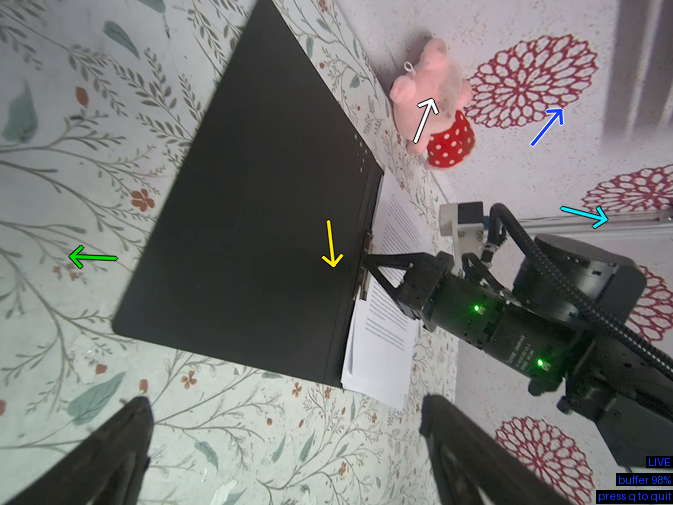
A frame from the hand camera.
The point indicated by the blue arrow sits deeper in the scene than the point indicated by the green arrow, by 41.0 cm.
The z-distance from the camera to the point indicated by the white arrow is 45.0 cm.
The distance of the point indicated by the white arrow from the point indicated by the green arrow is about 47.6 cm.
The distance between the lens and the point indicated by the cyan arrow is 80.7 cm.
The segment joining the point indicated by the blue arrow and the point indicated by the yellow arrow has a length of 49.5 cm.
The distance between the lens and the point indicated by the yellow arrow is 35.0 cm.
